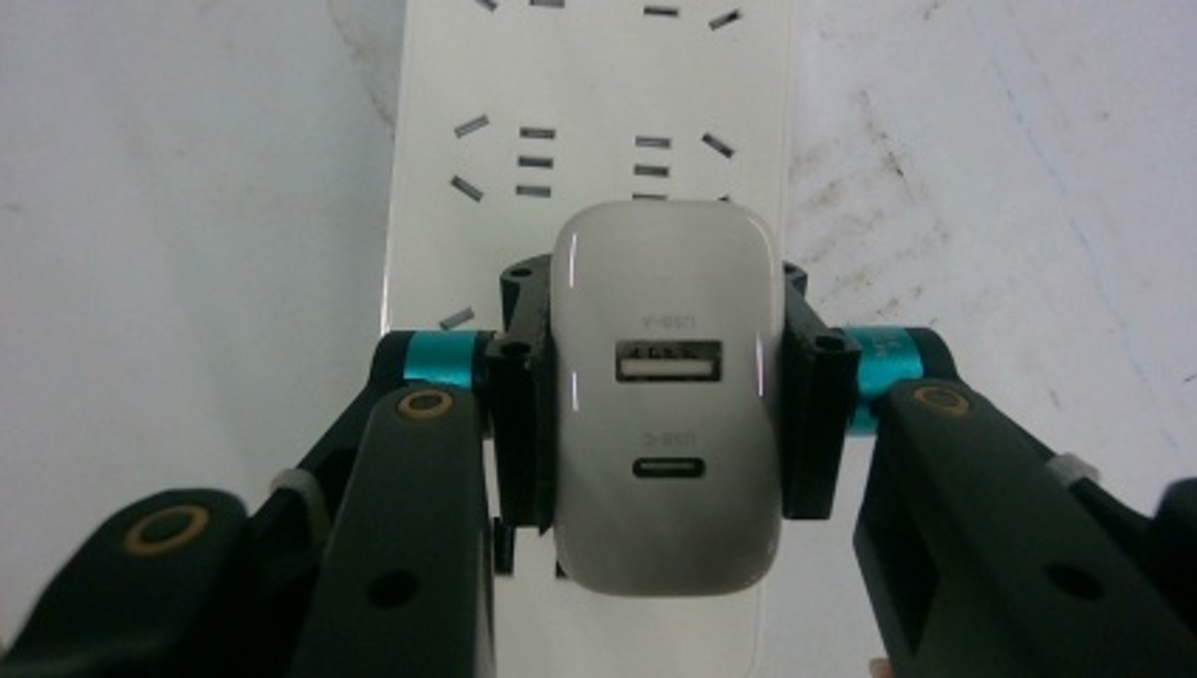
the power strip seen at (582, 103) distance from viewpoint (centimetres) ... 13
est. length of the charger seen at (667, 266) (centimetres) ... 6
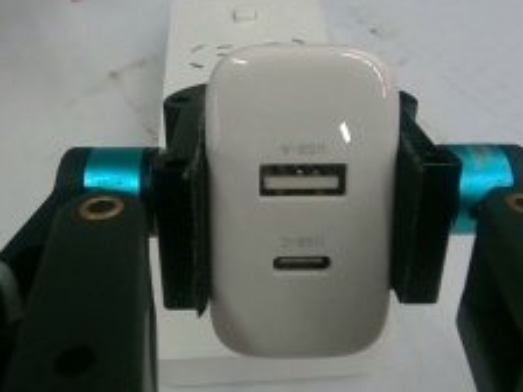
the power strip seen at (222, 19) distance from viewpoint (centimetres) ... 28
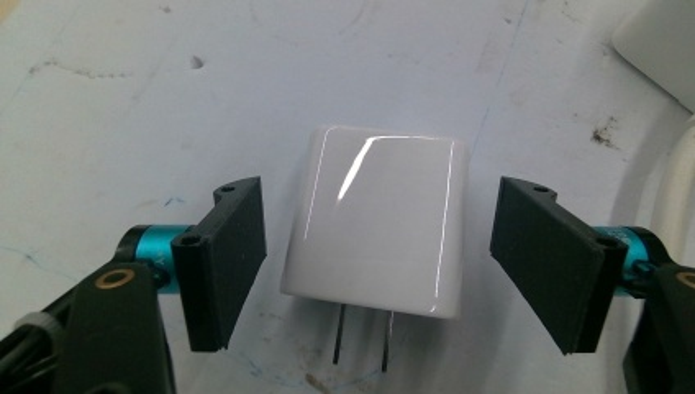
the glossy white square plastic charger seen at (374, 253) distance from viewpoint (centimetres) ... 9
